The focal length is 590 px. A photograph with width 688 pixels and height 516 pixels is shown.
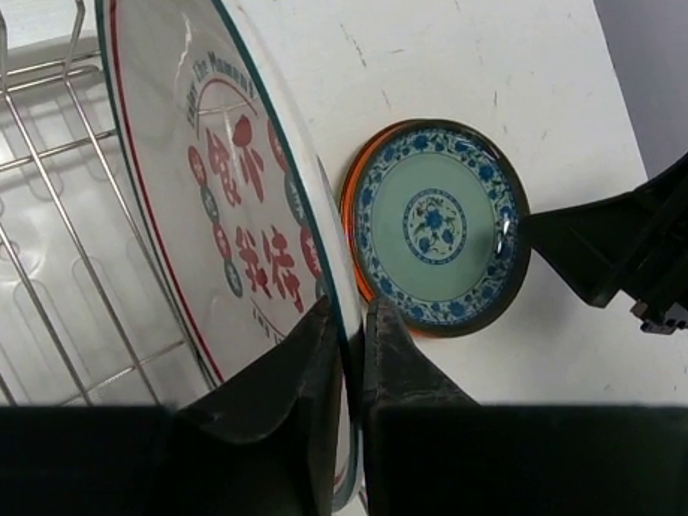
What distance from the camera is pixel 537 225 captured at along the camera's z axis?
0.351 metres

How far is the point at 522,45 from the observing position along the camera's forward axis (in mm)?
484

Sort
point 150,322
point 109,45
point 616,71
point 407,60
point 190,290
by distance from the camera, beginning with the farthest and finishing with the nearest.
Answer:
point 616,71 > point 407,60 > point 150,322 > point 190,290 > point 109,45

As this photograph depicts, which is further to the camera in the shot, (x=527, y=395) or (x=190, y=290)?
(x=527, y=395)

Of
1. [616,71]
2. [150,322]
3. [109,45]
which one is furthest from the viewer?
[616,71]

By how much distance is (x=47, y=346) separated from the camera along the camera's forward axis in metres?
0.300

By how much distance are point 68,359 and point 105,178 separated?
0.095 metres

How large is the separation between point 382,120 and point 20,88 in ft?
0.724

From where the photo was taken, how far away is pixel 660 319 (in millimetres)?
309

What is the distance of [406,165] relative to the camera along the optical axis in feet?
1.325

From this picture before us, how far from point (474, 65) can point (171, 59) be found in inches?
12.88

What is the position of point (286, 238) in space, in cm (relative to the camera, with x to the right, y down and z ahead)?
(-1.7, -0.6, 17.9)

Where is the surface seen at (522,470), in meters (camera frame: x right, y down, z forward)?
(0.010, 0.011, 0.031)

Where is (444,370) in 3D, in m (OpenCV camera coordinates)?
(0.075, 0.083, 0.432)

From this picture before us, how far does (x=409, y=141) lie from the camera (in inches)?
15.69

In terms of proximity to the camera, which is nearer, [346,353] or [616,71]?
[346,353]

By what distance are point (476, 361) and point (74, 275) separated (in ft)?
0.937

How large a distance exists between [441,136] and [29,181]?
10.11 inches

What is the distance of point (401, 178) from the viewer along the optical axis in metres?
0.401

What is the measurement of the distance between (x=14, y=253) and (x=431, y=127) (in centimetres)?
26.2

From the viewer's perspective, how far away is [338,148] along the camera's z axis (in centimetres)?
39.5

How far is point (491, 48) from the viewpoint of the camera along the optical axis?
1.528ft

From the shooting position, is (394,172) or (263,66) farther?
(394,172)
